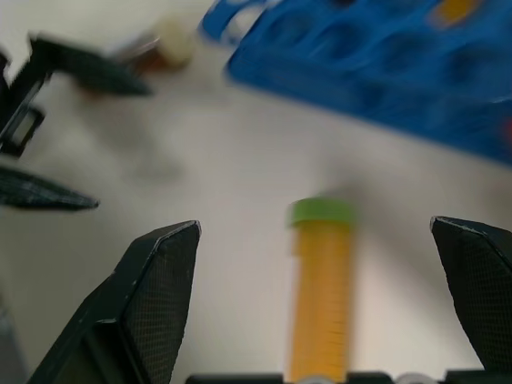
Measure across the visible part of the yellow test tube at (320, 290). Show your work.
Physical span: about 2.5 cm
Edges: (297, 290), (350, 292)
Apparent span = sqrt((350 - 297)^2 + (292 - 290)^2) = 53 px
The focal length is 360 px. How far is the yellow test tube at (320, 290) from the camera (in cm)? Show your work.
Distance = focal length * physical span / apparent span = 360 * 2.5 / 53 = 17.0 cm
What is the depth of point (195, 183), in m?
0.23
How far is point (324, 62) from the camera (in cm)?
19.7
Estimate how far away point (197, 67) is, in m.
0.27
